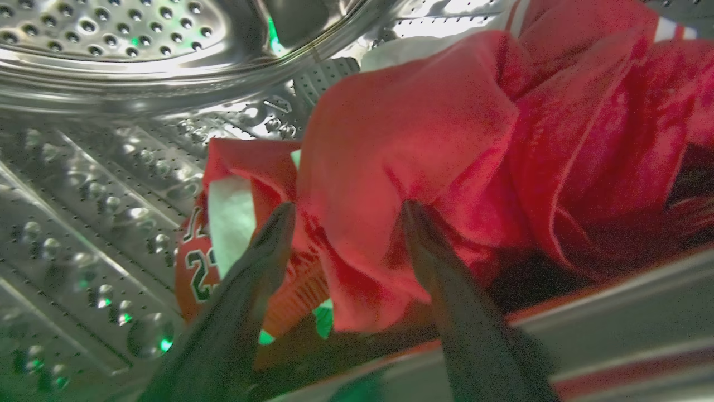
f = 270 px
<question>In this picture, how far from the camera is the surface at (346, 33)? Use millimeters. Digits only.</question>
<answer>275</answer>
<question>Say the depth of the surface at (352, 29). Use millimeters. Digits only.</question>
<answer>276</answer>
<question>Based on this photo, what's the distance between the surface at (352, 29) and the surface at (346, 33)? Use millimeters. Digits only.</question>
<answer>8</answer>
